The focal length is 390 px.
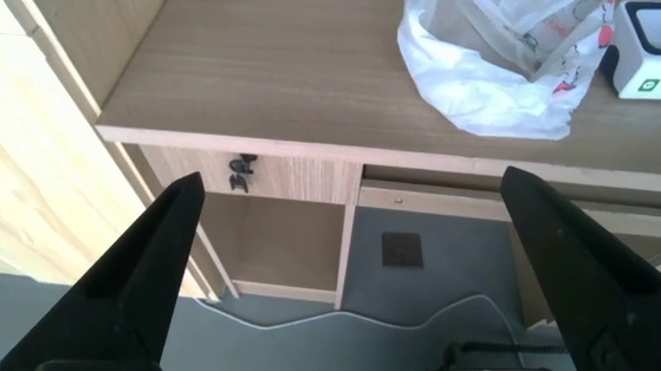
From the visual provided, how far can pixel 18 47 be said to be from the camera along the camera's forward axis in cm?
37.6

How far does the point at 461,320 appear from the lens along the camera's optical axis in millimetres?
1039

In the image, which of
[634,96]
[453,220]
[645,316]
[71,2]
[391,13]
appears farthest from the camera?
[453,220]

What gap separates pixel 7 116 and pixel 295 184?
1.179ft

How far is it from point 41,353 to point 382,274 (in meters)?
1.077

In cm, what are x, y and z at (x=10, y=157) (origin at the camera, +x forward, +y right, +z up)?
(53.4, -44.9, 3.9)

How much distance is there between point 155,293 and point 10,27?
0.407m

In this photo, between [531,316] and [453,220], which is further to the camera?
[453,220]

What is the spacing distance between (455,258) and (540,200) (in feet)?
3.590

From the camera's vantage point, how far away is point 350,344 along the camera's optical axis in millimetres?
995

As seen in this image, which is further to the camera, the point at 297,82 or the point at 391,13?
the point at 391,13

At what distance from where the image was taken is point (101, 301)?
78 mm

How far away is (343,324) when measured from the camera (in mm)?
1023

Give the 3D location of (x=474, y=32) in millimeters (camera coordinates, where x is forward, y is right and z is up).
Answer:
(563, 198, 211)

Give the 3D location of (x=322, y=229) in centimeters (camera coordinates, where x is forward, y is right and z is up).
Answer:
(103.3, -2.3, -11.9)

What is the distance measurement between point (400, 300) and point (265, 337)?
36.9 cm

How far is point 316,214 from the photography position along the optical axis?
105.7 cm

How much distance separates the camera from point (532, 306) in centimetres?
101.5

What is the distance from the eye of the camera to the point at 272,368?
3.142 ft

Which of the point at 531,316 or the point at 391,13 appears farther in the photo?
the point at 531,316

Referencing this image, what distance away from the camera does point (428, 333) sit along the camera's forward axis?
1.017 metres

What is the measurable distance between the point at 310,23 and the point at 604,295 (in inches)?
21.98

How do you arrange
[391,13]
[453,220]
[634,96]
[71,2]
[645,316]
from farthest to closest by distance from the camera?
[453,220]
[391,13]
[634,96]
[71,2]
[645,316]
